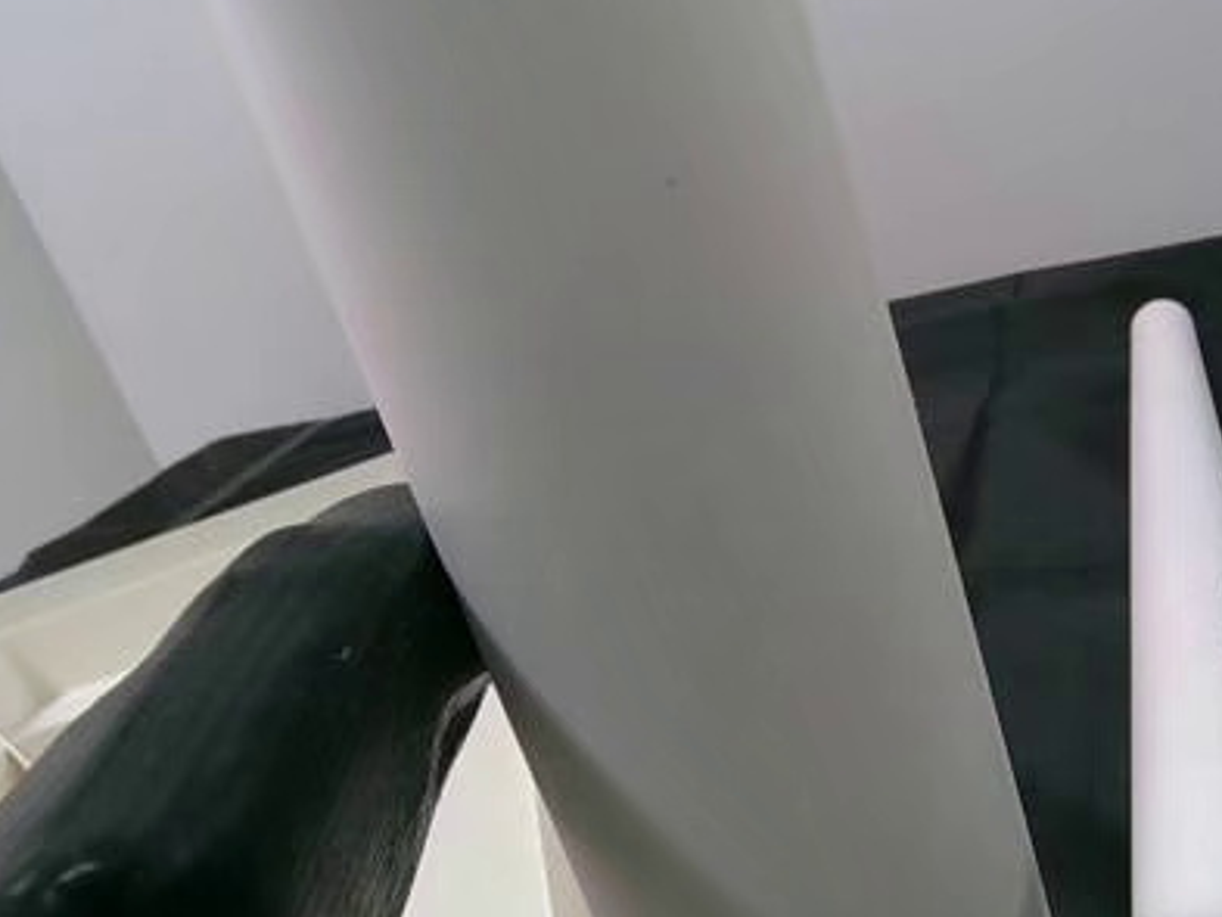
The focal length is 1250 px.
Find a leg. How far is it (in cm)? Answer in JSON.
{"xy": [638, 324], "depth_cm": 7.0}
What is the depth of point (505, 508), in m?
0.08
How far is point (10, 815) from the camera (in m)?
0.06
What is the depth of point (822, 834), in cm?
8.0
